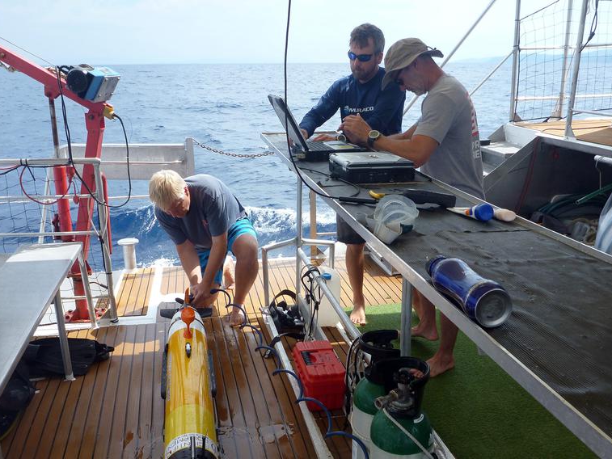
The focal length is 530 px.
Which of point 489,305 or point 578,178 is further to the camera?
point 578,178

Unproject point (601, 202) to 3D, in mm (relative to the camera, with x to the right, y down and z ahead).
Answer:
(2296, -210, 4080)

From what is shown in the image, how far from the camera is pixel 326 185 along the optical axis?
2.44m

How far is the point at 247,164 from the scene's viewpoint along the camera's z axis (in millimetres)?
17673

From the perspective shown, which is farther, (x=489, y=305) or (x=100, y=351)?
(x=100, y=351)

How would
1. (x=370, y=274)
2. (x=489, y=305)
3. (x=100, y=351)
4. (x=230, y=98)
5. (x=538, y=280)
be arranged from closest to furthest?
(x=489, y=305) → (x=538, y=280) → (x=100, y=351) → (x=370, y=274) → (x=230, y=98)

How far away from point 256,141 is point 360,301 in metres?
15.5

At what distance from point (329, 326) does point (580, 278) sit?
240 cm

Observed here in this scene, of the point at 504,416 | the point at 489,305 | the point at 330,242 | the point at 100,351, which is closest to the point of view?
the point at 489,305

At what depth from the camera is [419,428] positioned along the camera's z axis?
5.54 ft

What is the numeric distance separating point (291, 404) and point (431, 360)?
846mm

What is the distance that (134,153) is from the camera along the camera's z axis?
558 cm

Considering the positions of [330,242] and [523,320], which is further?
[330,242]

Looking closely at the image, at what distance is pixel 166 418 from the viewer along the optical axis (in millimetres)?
2288

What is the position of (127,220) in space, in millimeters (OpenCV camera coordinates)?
(-3711, -194, 10924)

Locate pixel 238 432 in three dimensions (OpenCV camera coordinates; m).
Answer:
(-0.34, 1.03, 2.66)

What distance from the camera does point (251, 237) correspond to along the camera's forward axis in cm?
385

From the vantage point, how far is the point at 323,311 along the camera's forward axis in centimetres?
370

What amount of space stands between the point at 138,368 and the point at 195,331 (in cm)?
74

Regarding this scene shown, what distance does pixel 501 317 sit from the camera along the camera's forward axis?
1.26 metres

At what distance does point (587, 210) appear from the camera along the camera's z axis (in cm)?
408

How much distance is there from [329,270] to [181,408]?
164 cm

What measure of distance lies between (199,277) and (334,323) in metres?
1.04
